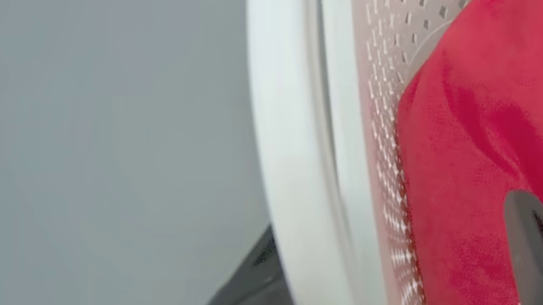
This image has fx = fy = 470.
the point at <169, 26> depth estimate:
10.6 in
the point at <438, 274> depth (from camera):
6.6 in
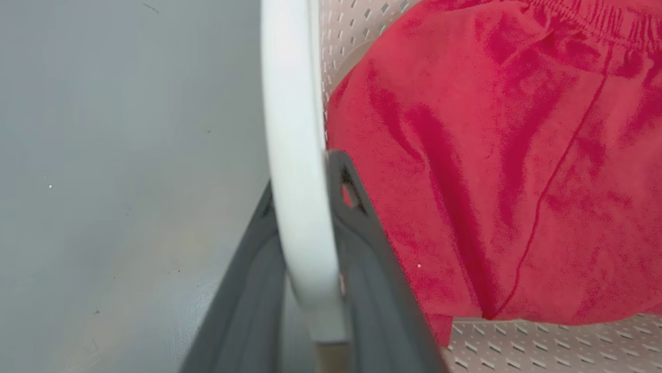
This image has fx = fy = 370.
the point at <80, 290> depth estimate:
14.0 in
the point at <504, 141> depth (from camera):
6.4 in
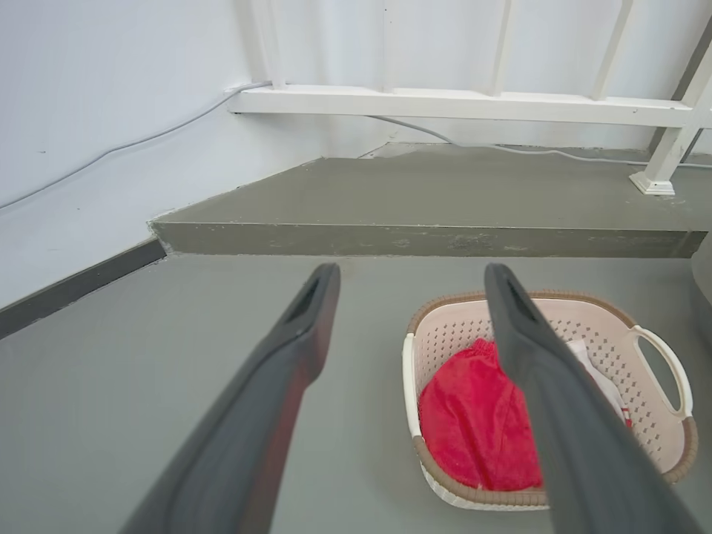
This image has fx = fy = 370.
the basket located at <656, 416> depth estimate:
14.1 in
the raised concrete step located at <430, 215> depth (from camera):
26.8 in
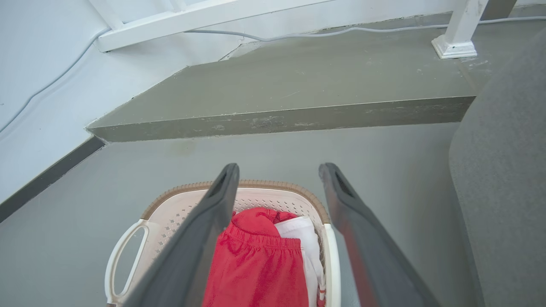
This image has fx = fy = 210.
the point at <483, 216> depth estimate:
8.1 in
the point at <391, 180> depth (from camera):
15.7 in
